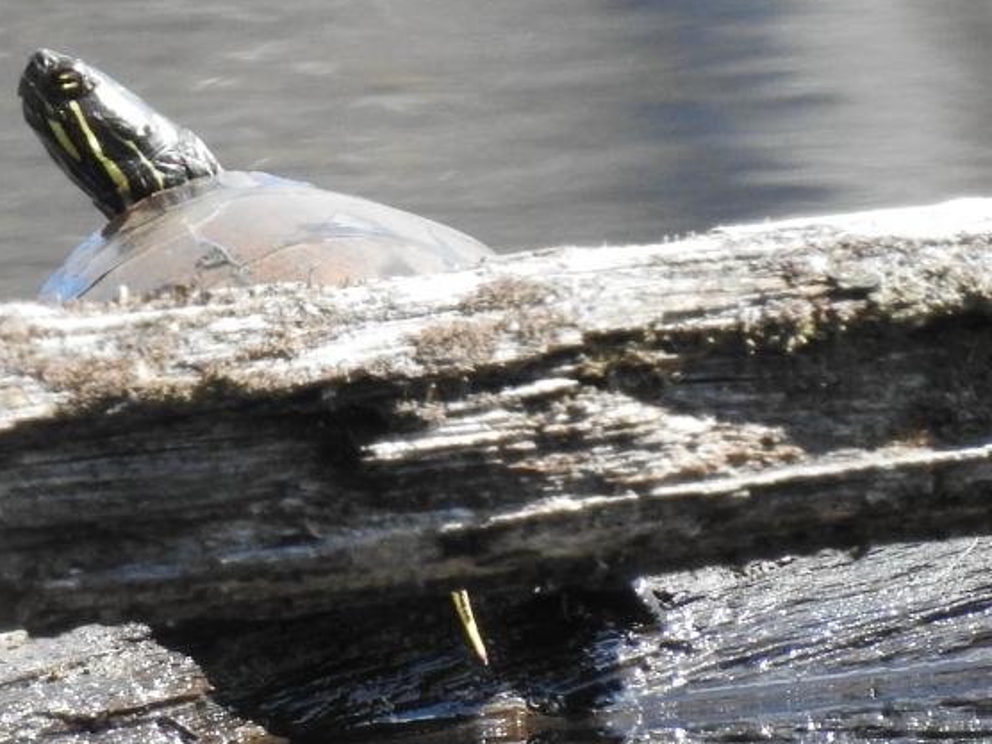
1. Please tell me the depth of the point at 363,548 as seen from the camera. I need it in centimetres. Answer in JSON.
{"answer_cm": 54.2}
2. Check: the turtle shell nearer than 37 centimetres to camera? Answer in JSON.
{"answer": false}
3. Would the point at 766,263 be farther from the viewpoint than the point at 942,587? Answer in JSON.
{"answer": false}
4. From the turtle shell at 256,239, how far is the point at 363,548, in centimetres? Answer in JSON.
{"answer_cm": 18.6}
